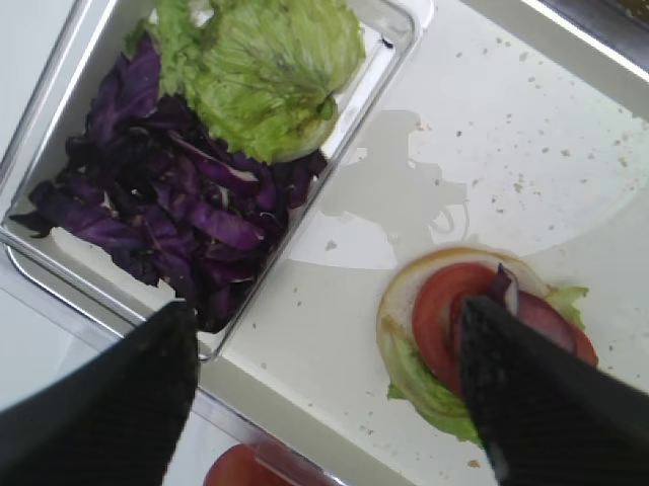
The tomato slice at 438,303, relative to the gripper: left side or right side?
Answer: Right, judging by the image.
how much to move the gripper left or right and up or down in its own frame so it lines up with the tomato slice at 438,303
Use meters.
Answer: You'd move 0.055 m to the right and 0.057 m down.
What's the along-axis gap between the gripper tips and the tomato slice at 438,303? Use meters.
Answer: 0.108 m ahead.
